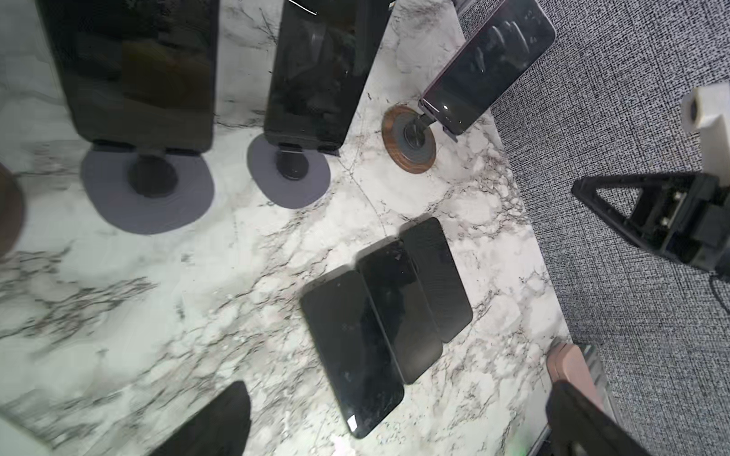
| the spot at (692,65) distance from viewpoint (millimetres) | 378 |
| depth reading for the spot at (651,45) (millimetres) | 407 |
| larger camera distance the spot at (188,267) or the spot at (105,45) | spot at (188,267) |
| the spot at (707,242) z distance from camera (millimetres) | 199 |
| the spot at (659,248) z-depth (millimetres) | 225 |
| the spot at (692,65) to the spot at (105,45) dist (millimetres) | 638 |
